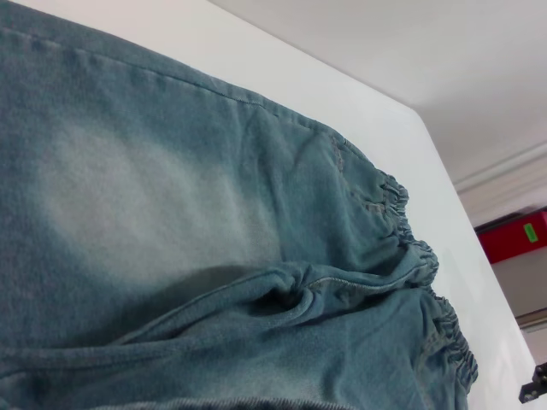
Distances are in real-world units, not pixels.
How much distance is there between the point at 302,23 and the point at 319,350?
0.34 meters

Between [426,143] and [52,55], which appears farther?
[426,143]

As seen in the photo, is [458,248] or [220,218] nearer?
[220,218]

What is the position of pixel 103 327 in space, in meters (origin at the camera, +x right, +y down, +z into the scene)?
(-0.074, 0.054, 0.237)

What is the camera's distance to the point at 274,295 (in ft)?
0.94

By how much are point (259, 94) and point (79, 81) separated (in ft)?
0.60

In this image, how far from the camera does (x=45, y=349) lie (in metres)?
0.20

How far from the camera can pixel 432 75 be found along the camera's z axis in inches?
27.88

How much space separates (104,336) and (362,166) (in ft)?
1.14

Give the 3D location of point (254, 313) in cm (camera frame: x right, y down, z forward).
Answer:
(-0.7, 5.5, 26.8)

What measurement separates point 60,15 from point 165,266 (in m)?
0.16

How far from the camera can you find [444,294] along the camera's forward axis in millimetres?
578

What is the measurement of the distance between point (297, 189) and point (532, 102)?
0.68m

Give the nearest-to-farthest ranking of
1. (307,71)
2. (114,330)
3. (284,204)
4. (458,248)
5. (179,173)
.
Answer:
(114,330)
(179,173)
(284,204)
(307,71)
(458,248)

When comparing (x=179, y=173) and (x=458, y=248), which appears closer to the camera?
(x=179, y=173)

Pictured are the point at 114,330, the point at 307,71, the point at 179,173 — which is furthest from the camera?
the point at 307,71

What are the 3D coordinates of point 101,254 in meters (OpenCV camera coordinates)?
(-0.080, 0.023, 0.253)

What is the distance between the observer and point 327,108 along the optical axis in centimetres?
55.6

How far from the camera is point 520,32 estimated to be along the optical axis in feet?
2.18

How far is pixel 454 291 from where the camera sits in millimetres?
602

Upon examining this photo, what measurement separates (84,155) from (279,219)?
156mm

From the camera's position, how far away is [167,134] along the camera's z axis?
329 millimetres

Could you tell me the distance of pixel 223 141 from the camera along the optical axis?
375 millimetres
